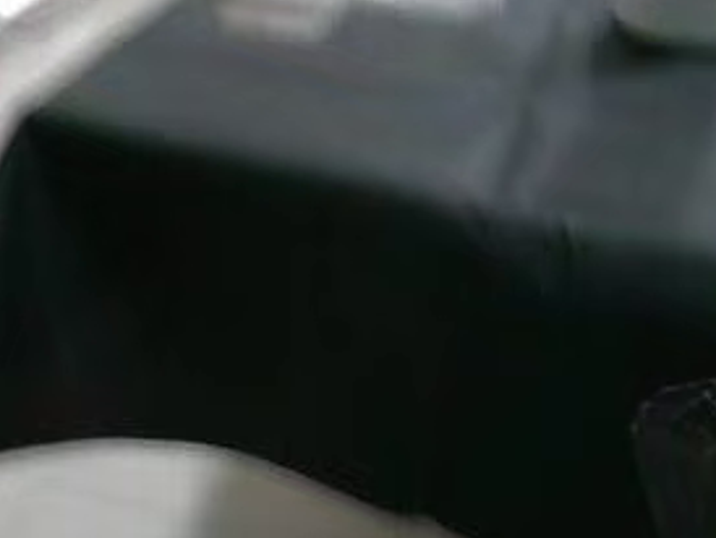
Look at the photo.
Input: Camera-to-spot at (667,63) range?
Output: 0.355 metres
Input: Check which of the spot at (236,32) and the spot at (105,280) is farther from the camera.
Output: the spot at (236,32)
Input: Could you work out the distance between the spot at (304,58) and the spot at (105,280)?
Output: 0.102 metres
